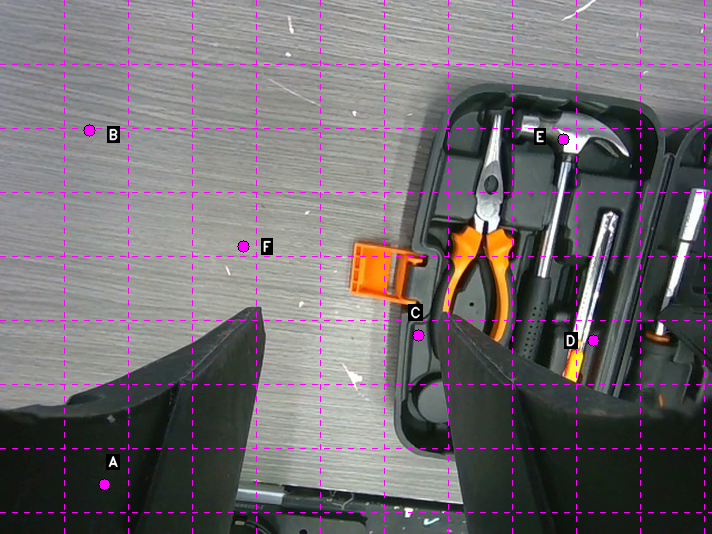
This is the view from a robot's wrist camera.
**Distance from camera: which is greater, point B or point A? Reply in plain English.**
That would be point B.

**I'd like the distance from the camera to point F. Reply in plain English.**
Roughly 304 millimeters from the viewpoint.

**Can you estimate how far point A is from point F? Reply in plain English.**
Just about 253 millimeters.

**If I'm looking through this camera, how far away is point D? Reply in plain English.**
Close to 299 millimeters.

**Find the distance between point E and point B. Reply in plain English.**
Just about 305 millimeters.

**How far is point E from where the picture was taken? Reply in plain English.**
The depth is 272 millimeters.

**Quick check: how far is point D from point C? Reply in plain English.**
Somewhere around 123 millimeters.

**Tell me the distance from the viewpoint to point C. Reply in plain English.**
Around 290 millimeters.

